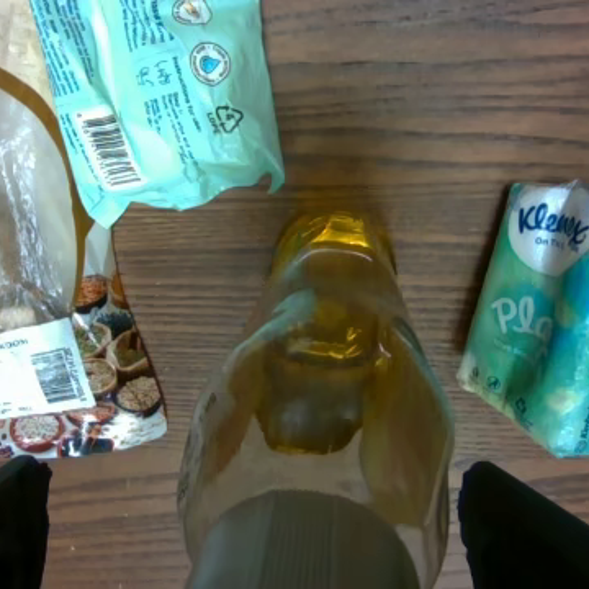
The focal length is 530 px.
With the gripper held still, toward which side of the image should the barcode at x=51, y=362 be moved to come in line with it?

right

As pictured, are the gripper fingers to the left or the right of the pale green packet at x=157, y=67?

right

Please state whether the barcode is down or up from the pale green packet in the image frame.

down

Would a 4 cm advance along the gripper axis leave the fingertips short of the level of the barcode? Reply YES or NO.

YES

